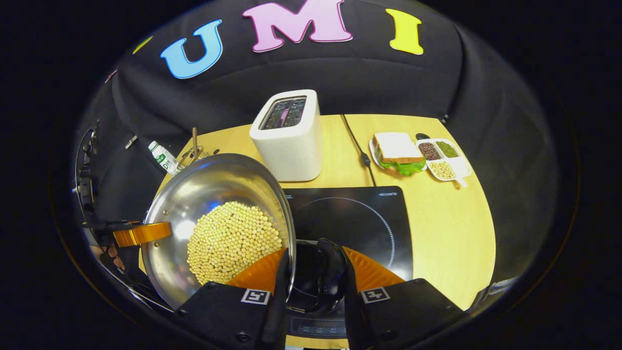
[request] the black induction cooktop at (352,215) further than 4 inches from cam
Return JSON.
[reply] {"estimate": true}
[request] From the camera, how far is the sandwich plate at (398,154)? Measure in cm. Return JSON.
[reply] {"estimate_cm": 33.4}
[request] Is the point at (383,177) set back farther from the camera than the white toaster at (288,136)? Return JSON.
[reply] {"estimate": true}
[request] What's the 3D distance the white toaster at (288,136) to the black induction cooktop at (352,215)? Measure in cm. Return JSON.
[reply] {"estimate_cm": 18.9}
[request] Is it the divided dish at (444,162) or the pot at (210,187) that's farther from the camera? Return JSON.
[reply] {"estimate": "divided dish"}
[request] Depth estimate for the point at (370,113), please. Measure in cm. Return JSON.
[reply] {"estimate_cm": 68.2}
